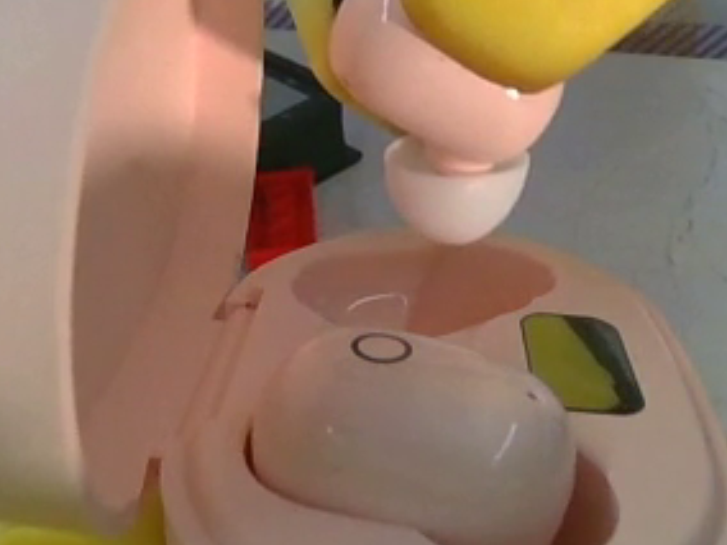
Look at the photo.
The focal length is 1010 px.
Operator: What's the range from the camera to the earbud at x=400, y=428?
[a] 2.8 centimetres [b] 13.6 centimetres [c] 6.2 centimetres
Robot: [c]
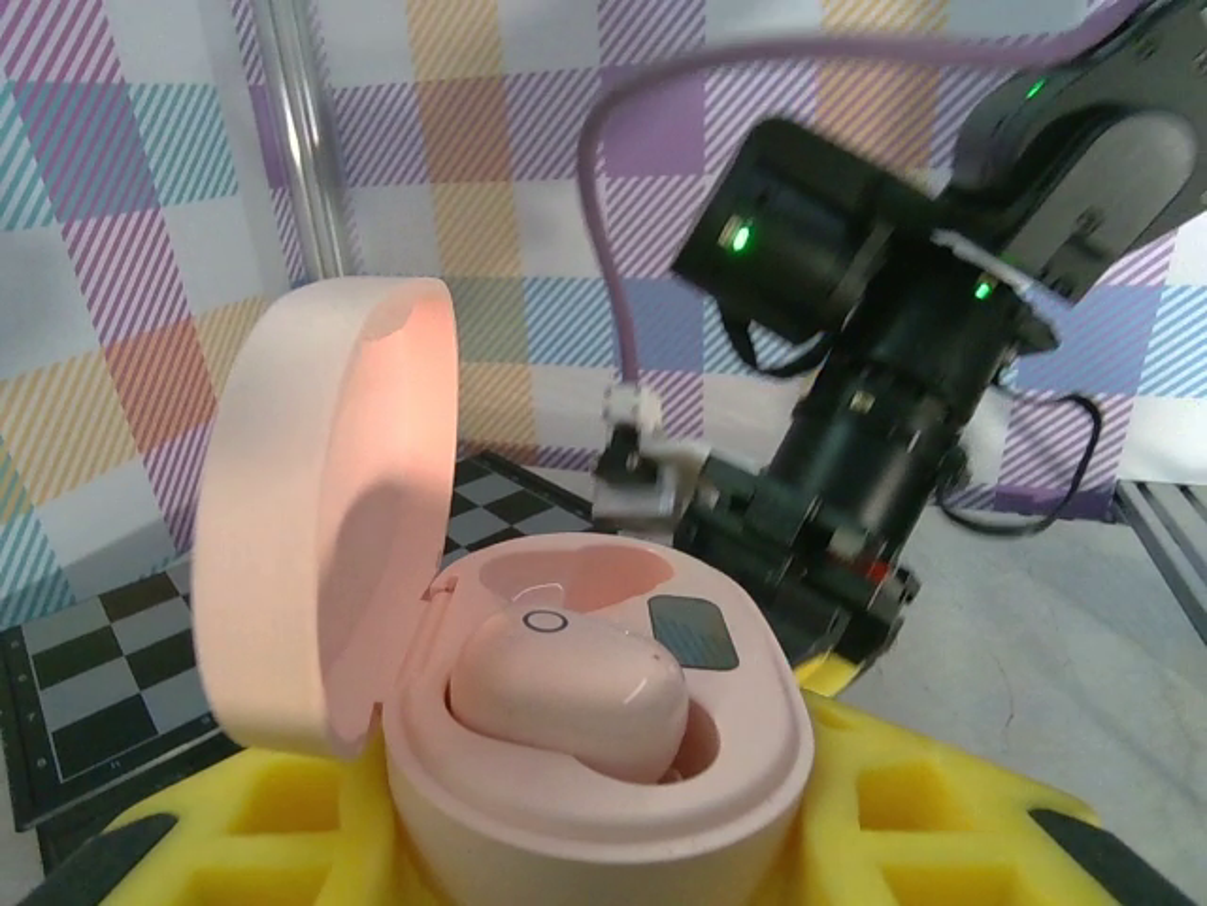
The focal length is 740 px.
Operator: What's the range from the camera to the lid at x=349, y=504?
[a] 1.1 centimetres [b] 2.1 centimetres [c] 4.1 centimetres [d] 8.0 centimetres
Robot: [d]
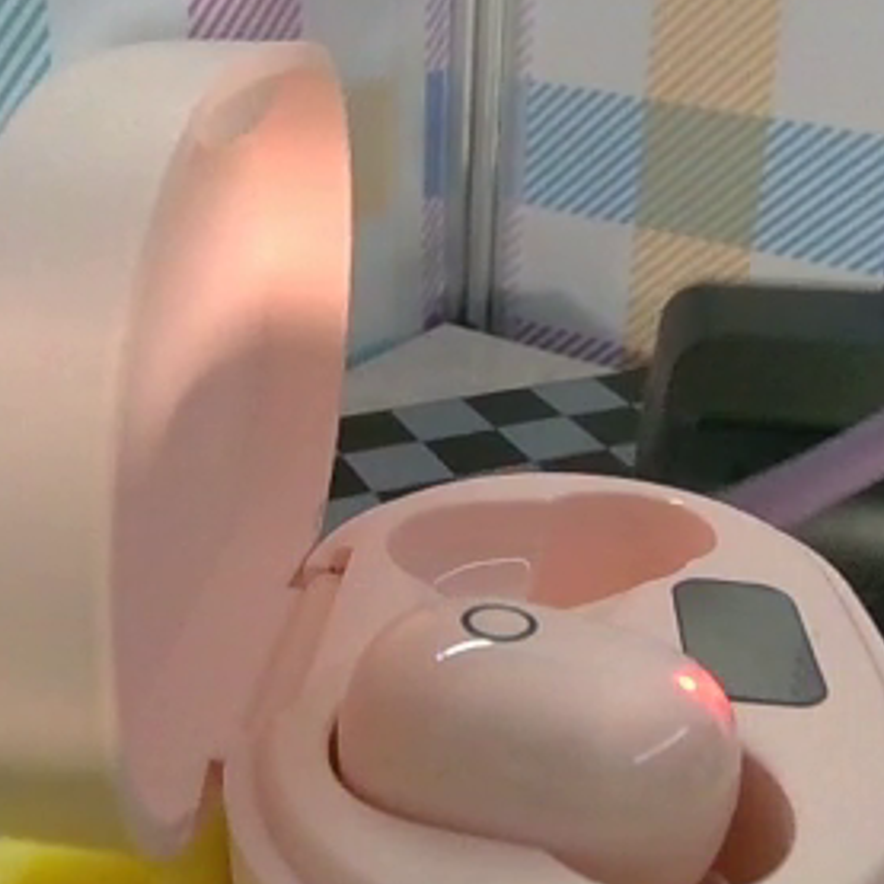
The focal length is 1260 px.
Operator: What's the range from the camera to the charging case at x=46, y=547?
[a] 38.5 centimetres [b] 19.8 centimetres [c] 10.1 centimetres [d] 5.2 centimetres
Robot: [d]
